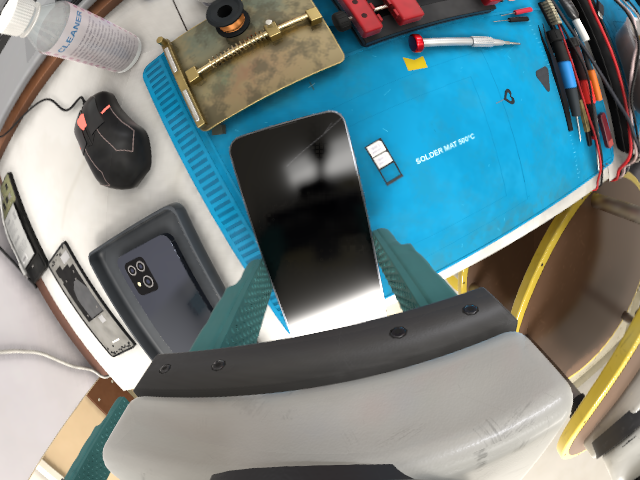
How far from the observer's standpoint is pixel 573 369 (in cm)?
45.5

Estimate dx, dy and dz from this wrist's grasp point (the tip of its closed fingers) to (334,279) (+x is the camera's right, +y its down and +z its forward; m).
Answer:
(0.010, 0.013, 0.001)

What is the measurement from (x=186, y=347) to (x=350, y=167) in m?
0.235

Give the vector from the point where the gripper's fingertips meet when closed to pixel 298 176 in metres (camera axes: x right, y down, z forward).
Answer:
(-0.014, -0.053, -0.020)

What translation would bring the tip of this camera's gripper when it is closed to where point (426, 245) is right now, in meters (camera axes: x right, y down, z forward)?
(0.090, -0.009, 0.034)

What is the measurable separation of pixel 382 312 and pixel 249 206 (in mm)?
122

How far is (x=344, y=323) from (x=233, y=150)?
145 mm

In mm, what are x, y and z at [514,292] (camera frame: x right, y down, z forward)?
(553, 149, 629)

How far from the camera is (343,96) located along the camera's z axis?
0.182 meters

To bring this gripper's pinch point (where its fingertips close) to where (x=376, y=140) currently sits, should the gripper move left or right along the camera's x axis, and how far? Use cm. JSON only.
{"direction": "right", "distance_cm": 4.2}

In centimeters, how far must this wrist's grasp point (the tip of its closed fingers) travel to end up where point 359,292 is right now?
3.6

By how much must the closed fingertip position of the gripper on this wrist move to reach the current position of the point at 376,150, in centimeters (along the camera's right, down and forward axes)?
(4.2, -8.1, 0.8)

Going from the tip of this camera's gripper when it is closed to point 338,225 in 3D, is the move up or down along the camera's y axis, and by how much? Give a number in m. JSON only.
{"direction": "up", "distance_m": 0.023}

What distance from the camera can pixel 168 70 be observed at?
0.556 feet

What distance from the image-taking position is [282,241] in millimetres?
178

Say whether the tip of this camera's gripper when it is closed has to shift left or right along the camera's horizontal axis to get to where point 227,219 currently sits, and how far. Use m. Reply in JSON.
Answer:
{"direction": "left", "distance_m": 0.075}

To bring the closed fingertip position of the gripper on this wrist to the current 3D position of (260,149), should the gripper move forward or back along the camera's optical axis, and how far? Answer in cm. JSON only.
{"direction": "back", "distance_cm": 2.6}

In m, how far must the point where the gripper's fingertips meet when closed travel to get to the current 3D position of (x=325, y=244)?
0.013

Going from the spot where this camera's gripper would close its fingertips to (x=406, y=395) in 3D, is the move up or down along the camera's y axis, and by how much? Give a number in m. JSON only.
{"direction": "down", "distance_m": 0.016}

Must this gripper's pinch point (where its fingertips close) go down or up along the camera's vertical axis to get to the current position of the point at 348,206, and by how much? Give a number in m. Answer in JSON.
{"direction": "up", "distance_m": 0.035}
